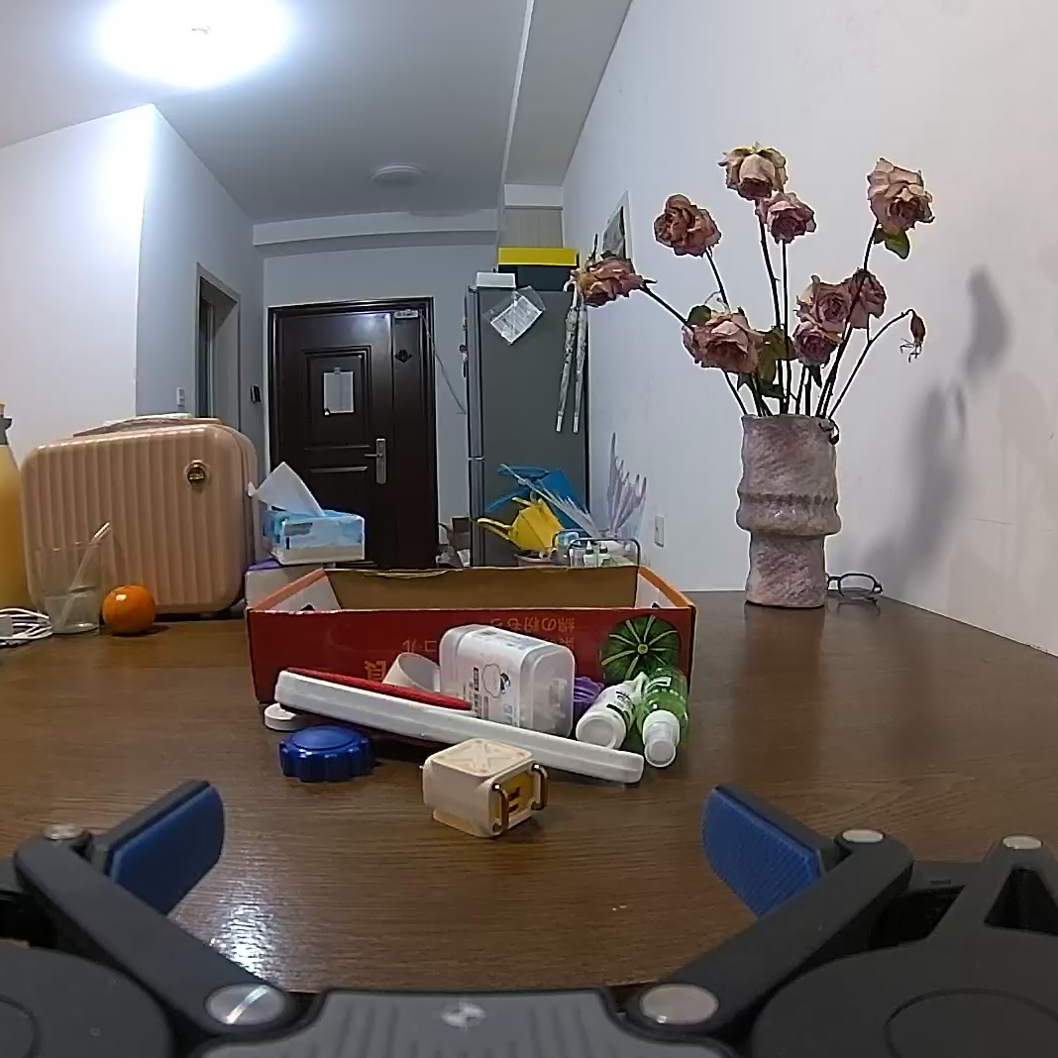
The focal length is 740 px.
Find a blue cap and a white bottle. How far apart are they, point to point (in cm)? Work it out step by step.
Blue cap: pixel (326, 753), depth ≈ 40.0 cm
White bottle: pixel (504, 676), depth ≈ 43.2 cm
Gap in the image plane ≈ 10.8 cm
Depth gap = 43.2 - 40.0 = 3.2 cm
Distance = √(gap in the image plane² + depth gap²) = √(10.8² + 3.2²) = 11.3 cm
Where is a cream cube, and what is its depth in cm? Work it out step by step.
Position in the image: (484, 785)
Edges: (422, 789), (547, 789)
Span in pixels = 547 - 422 = 125 px
Physical span ≈ 6.0 cm
Depth = focal length × physical span / span in pixels = 740 × 6.0 / 125 = 35.5 cm
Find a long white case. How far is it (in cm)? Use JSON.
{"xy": [465, 718], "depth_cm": 41.0}
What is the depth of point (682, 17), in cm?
140.3
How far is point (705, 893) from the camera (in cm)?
27.6
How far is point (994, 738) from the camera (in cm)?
39.8
